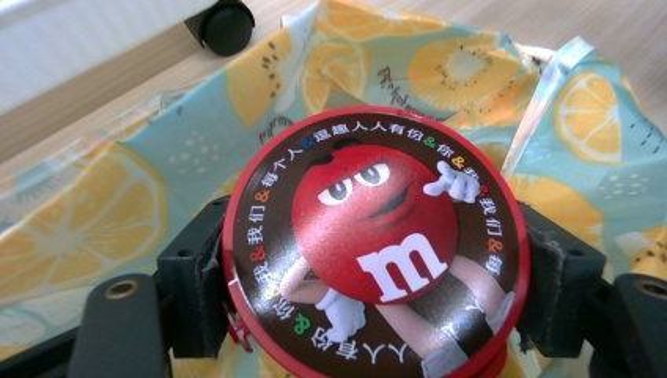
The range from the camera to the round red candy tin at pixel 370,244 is 0.067m.
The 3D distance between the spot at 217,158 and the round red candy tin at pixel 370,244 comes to 0.048m.
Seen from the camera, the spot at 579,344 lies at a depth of 0.067m.
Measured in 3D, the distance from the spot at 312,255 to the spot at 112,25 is 0.152m.
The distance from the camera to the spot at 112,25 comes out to 0.151m.
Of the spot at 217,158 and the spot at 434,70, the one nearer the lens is the spot at 217,158.
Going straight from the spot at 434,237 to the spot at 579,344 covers 0.036m.
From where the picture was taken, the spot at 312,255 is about 0.067m away.
